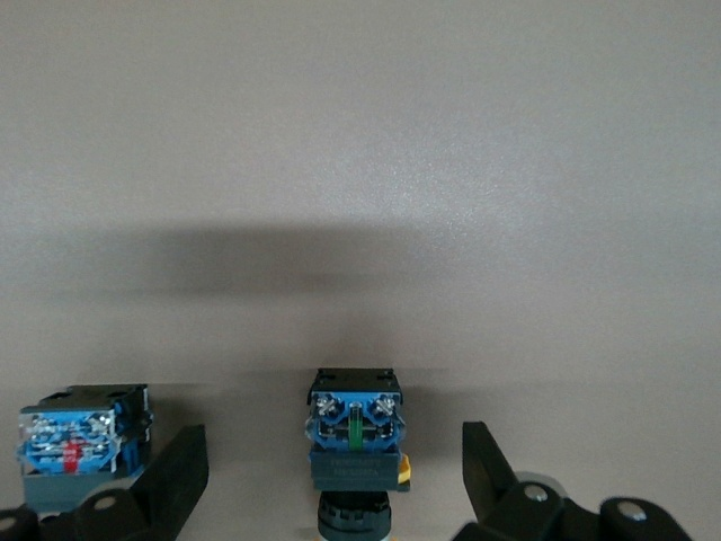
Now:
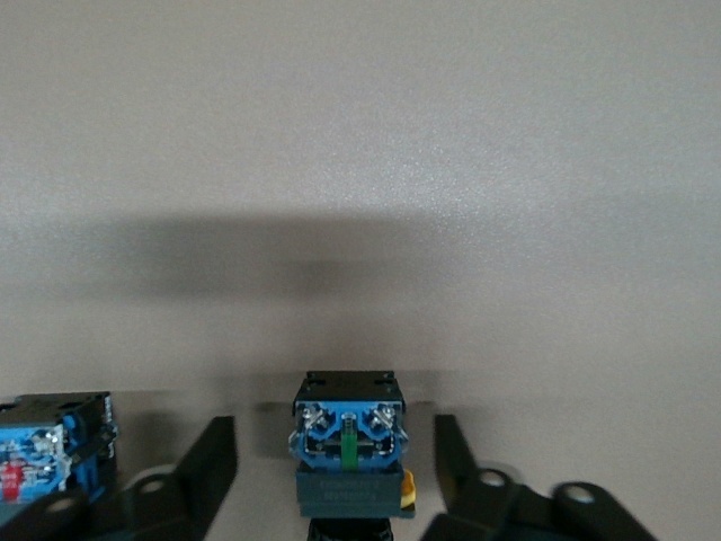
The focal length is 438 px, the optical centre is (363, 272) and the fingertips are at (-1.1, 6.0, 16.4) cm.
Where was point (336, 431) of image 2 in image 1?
[345, 418]
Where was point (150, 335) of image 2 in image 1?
[183, 335]
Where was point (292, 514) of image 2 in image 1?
[306, 487]
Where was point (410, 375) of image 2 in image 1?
[407, 371]
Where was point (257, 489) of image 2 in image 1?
[277, 465]
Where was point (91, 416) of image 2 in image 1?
[134, 404]
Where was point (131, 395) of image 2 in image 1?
[165, 387]
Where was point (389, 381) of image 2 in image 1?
[389, 377]
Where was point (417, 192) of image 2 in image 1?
[414, 205]
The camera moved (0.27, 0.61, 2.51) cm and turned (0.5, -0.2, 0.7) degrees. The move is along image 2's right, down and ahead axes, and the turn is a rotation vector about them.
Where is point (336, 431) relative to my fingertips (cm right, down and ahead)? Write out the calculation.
Match in image 1: (345, 418)
Lens distortion: small, but there's too little parallax to triangulate reliably
Depth ≈ 13.2 cm
Right of the camera = (x - centre x) · depth / focal length = (336 - 363) · 13.2 / 438 = -0.8 cm
Down from the camera = (y - centre y) · depth / focal length = (431 - 272) · 13.2 / 438 = 4.8 cm
From the fingertips = (right, down, depth) - fingertips = (-0.8, 4.8, 13.2) - (-1.1, 6.0, 16.4) = (0.3, -1.2, -3.2) cm
Between the fingers? maybe
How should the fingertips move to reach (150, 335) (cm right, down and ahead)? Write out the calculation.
Match in image 1: (183, 335)
Lens distortion: small
With the camera's turn undone = (183, 335) rotated by (-0.5, 0.2, -0.7) degrees = (185, 341)
Parallax in x = 185 - 150 = 35 px
Pixels from centre = 185 - 363 = -178 px
Depth = (focal length · move right - pixels from centre · move ahead) / parallax = (438 · 0.27 - (-178) · 2.51) / 35 = (118.26 - (-446.78)) / 35 = 565.04 / 35 = 16.1 cm
Right of the camera = (x - centre x) · depth / focal length = (150 - 363) · 16.1 / 438 = -7.8 cm
Down from the camera = (y - centre y) · depth / focal length = (335 - 272) · 16.1 / 438 = 2.3 cm
From the fingertips = (right, down, depth) - fingertips = (-7.8, 2.3, 16.1) - (-1.1, 6.0, 16.4) = (-6.7, -3.7, -0.3) cm
Between the fingers? no
